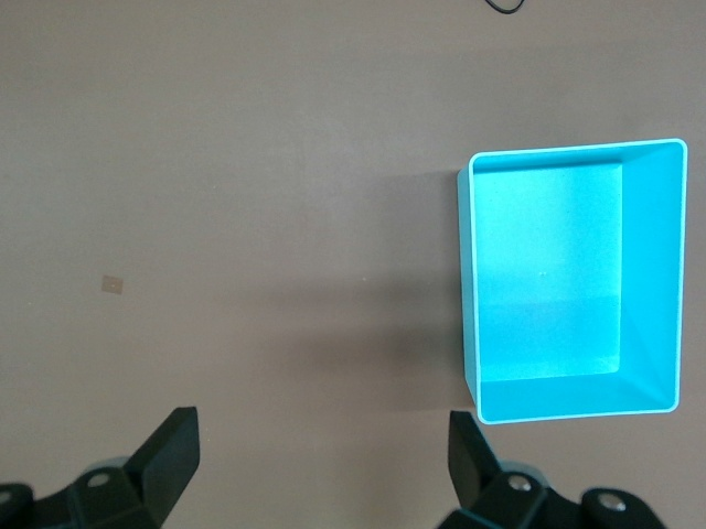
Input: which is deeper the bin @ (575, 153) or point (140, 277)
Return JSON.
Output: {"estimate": "point (140, 277)"}
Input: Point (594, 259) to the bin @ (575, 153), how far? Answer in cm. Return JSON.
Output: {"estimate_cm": 17.1}
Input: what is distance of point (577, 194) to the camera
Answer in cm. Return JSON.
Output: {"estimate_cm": 56.9}
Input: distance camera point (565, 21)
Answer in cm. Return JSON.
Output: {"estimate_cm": 54.2}
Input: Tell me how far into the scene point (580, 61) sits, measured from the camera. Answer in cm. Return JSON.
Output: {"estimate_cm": 54.8}
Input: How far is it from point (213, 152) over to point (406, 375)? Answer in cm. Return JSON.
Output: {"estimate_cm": 40.4}
